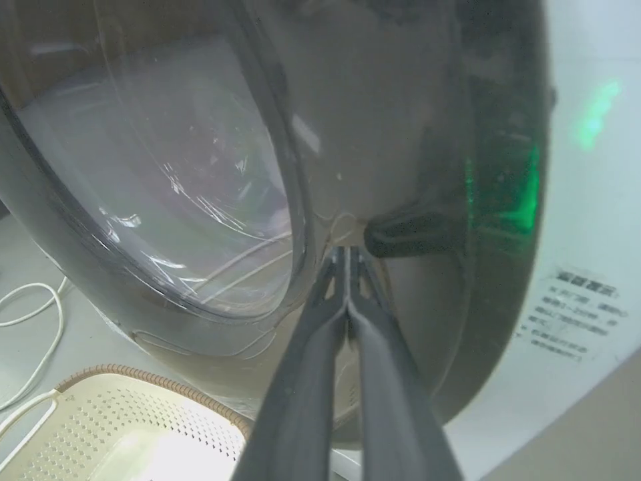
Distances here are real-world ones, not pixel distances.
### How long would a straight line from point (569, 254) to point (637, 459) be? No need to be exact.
651 millimeters

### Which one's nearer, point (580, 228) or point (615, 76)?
point (615, 76)

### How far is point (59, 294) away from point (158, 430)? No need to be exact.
439 millimeters

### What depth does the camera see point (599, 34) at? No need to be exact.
77 millimeters

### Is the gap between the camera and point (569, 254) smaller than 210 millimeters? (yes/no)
yes

